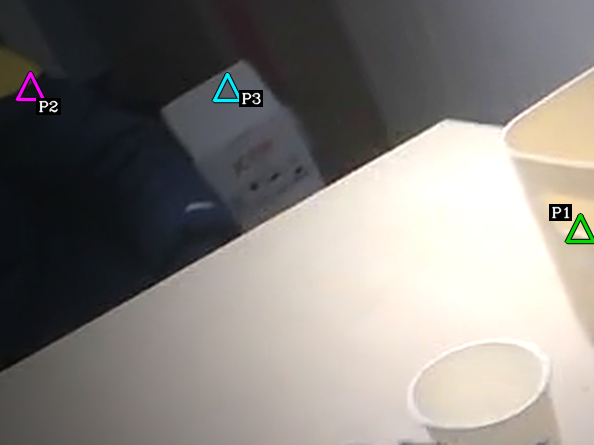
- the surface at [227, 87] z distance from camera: 6.2 ft
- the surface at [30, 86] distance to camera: 4.2 ft
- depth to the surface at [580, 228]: 1.9 ft
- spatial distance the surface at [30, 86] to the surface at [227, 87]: 2.1 ft
